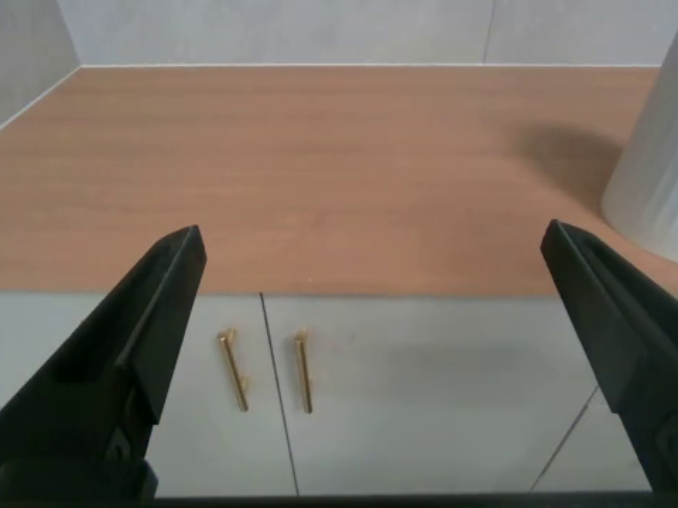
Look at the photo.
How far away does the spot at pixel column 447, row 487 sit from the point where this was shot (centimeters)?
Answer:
81
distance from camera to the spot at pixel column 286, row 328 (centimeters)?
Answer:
49
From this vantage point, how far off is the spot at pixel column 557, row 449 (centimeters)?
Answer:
71
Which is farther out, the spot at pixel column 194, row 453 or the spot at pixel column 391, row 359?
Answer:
spot at pixel column 194, row 453
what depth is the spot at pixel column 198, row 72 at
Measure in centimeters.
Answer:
88
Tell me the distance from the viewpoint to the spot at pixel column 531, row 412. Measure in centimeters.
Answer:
62
